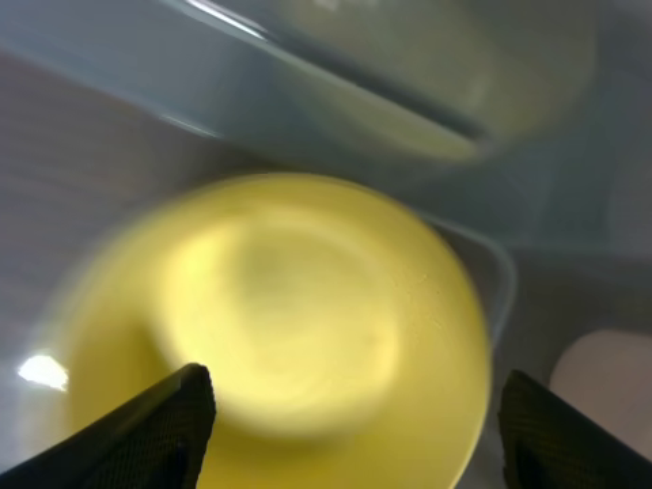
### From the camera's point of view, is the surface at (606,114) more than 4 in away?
yes

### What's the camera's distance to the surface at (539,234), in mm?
Close to 195 mm.

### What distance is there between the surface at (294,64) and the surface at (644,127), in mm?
Estimated: 169 mm.

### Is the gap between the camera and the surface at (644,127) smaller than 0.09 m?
no

